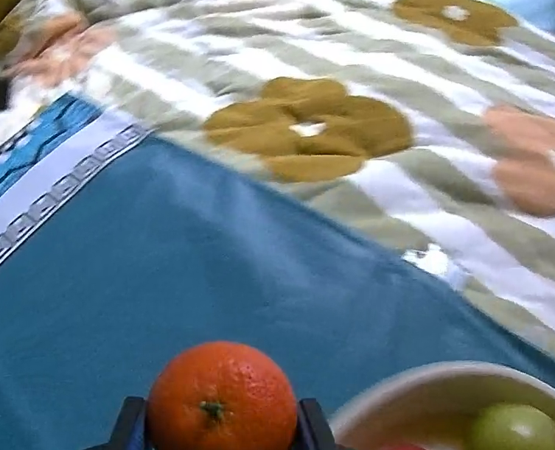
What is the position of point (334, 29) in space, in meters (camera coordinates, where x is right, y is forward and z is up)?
(0.124, 0.853, 0.396)

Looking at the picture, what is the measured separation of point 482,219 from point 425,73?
12.17 inches

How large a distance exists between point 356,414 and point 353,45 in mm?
757

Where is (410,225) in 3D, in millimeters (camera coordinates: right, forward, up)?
(163, 542, 2)

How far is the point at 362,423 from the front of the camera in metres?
0.198

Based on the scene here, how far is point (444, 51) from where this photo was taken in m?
0.790

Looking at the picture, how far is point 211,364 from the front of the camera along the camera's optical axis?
0.105 meters

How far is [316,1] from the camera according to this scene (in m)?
0.912

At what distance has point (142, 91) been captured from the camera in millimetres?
739

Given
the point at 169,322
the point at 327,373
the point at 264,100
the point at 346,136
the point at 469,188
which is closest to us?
the point at 327,373

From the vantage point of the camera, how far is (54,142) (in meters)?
0.372

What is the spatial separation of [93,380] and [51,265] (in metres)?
0.097

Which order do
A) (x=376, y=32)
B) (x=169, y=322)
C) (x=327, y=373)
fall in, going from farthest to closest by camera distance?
(x=376, y=32) > (x=169, y=322) > (x=327, y=373)

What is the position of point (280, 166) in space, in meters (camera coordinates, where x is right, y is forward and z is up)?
(0.005, 0.595, 0.077)

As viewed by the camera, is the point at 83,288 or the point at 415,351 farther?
the point at 83,288

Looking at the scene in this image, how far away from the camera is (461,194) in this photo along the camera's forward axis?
1.917ft

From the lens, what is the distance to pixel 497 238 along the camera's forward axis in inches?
21.45

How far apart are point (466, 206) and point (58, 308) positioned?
0.510 meters

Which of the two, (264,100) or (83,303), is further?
(264,100)

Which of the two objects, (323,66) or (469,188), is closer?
(469,188)

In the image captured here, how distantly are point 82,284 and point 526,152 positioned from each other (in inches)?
25.21

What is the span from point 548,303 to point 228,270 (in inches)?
16.46

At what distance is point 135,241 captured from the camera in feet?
0.987
